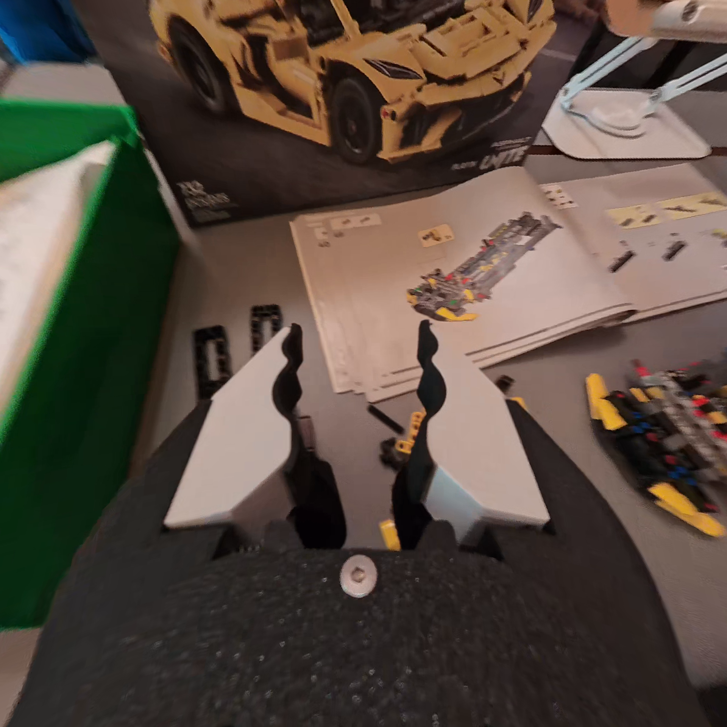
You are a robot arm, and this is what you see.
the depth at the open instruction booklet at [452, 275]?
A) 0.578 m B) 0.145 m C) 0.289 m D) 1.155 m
C

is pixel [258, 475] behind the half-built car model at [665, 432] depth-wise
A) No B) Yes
A

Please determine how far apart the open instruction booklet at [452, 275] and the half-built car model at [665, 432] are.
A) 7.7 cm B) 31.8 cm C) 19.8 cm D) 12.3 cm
C

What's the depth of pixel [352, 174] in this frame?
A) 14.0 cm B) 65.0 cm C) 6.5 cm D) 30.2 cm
D

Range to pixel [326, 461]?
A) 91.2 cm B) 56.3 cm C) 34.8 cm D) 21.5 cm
D

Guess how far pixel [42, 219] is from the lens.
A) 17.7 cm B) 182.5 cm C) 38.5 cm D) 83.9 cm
A

